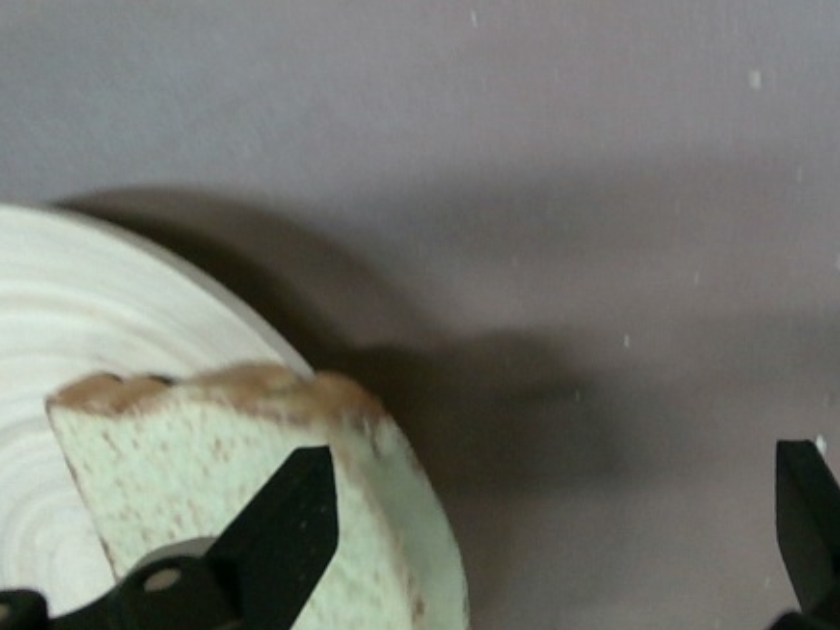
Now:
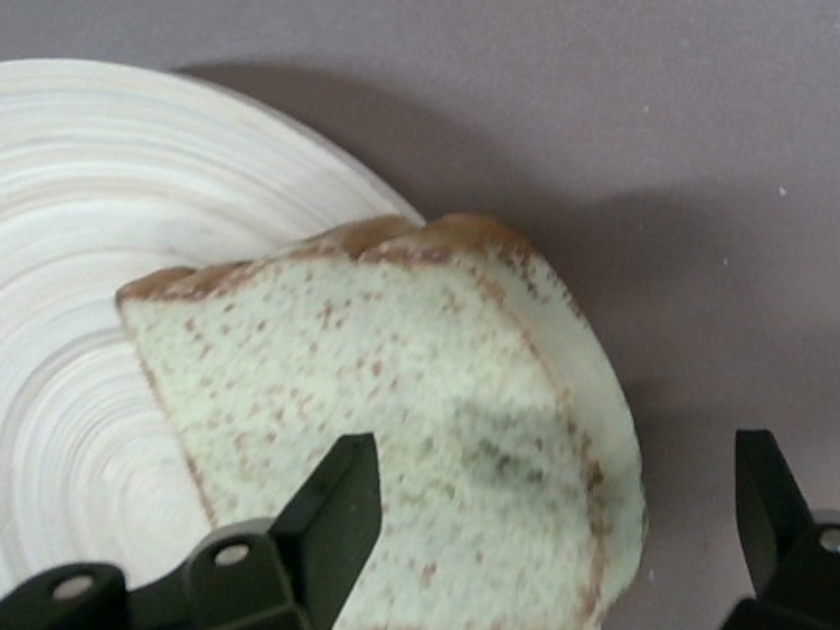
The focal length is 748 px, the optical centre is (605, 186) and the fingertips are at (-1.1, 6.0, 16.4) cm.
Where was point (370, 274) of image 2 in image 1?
[249, 423]
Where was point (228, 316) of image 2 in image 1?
[137, 434]
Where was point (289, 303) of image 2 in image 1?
[187, 433]
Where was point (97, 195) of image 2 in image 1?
[35, 309]
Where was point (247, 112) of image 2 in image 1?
[159, 264]
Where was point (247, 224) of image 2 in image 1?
[163, 346]
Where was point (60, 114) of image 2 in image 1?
[0, 246]
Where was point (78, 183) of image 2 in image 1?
[18, 299]
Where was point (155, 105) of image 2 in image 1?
[80, 246]
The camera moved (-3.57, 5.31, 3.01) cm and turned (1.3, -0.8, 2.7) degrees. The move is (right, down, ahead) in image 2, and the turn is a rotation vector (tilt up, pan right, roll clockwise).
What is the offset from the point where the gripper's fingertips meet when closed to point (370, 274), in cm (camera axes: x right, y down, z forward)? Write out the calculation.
Same point in image 1: (249, 423)
Lens distortion: small
With the camera's turn undone = (249, 423) rotated by (-1.3, 0.8, -2.7) degrees = (271, 457)
Shift in y = 457 - 274 = 183 px
Pixels from centre = 457 - 186 = 271 px
Depth = (focal length · move down - pixels from centre · move ahead) / shift = (748 · 5.31 - 271 · 3.01) / 183 = (3971.88 - 815.71) / 183 = 3156.17 / 183 = 17.2 cm
Right of the camera = (x - centre x) · depth / focal length = (370 - 605) · 17.2 / 748 = -5.4 cm
Down from the camera = (y - centre y) · depth / focal length = (274 - 186) · 17.2 / 748 = 2.0 cm
From the fingertips = (right, down, depth) - fingertips = (-5.4, 2.0, 17.2) - (-1.1, 6.0, 16.4) = (-4.3, -4.0, 0.8) cm
Between the fingers? no
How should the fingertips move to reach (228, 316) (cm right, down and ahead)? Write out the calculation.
Same point in image 1: (137, 434)
Lens distortion: small
With the camera's turn undone = (137, 434) rotated by (-1.3, 0.8, -2.7) degrees = (160, 472)
Shift in y = 472 - 316 = 156 px
Pixels from centre = 472 - 186 = 286 px
Depth = (focal length · move down - pixels from centre · move ahead) / shift = (748 · 5.31 - 286 · 3.01) / 156 = (3971.88 - 860.86) / 156 = 3111.02 / 156 = 19.9 cm
Right of the camera = (x - centre x) · depth / focal length = (228 - 605) · 19.9 / 748 = -10.0 cm
Down from the camera = (y - centre y) · depth / focal length = (316 - 186) · 19.9 / 748 = 3.5 cm
From the fingertips = (right, down, depth) - fingertips = (-10.0, 3.5, 19.9) - (-1.1, 6.0, 16.4) = (-8.9, -2.5, 3.5) cm
Between the fingers? no
